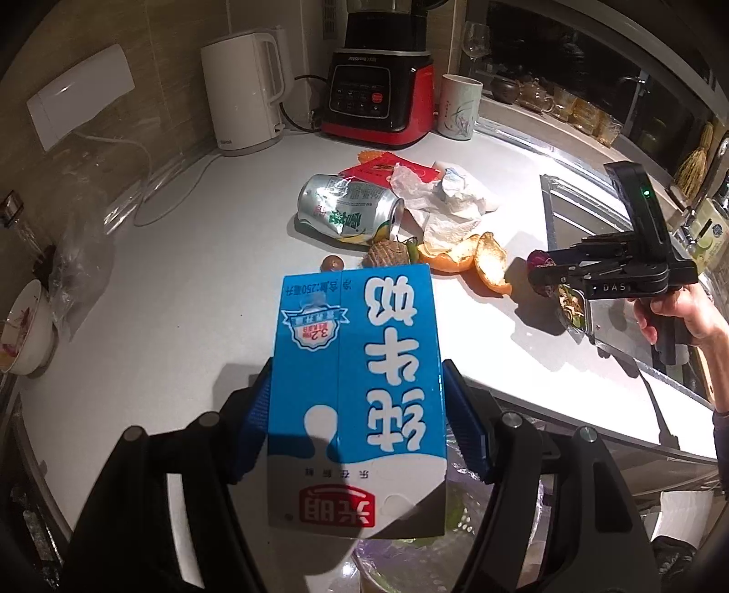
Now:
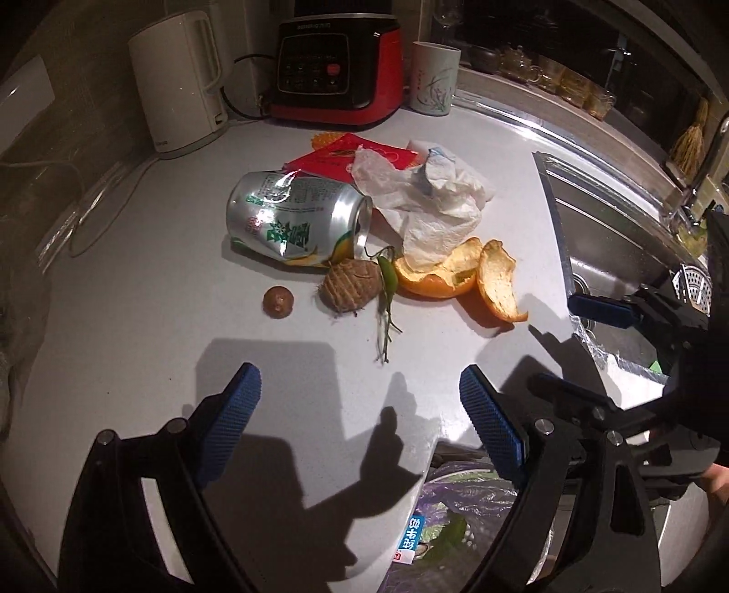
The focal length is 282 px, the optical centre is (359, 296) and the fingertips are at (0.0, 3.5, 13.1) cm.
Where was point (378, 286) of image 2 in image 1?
[405, 259]
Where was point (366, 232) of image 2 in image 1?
[398, 224]
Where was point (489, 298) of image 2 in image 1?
[481, 272]
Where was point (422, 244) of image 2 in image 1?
[437, 235]
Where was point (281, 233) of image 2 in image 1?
[339, 218]
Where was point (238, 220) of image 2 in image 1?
[308, 206]
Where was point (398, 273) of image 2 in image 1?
[419, 253]
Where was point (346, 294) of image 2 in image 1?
[383, 261]
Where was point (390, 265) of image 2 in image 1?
[414, 248]
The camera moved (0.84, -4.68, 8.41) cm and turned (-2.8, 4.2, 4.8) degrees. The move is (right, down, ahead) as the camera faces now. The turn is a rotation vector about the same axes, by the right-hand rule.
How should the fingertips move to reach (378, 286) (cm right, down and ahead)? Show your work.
Match in image 1: (405, 259)
Lens distortion: small
Without the rotation = (405, 259) rotated by (2.8, -4.2, -4.8) degrees = (380, 242)
Parallax in y = 242 - 286 = -44 px
Pixels from centre = 242 - 296 = -54 px
Depth = (focal length * move down - pixels from centre * move ahead) / parallax = (282 * (-4.68) - (-54) * 8.41) / (-44) = (-1319.76 - (-454.14)) / (-44) = -865.62 / (-44) = 19.7 cm
Right of the camera = (x - centre x) * depth / focal length = (378 - 359) * 19.7 / 282 = 1.3 cm
Down from the camera = (y - centre y) * depth / focal length = (286 - 296) * 19.7 / 282 = -0.7 cm
From the fingertips = (right, down, depth) - fingertips = (1.3, -0.7, 19.7) - (0.0, 3.5, 13.1) = (1.3, -4.2, 6.6) cm
Between the fingers? no
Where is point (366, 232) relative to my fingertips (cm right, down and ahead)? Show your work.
Match in image 1: (398, 224)
Lens distortion: too large to triangulate
Estimated depth ≈ 23.2 cm
Right of the camera = (x - centre x) * depth / focal length = (366 - 359) * 23.2 / 282 = 0.6 cm
Down from the camera = (y - centre y) * depth / focal length = (232 - 296) * 23.2 / 282 = -5.3 cm
From the fingertips = (right, down, depth) - fingertips = (0.6, -5.3, 23.2) - (0.0, 3.5, 13.1) = (0.6, -8.8, 10.1) cm
Between the fingers? no
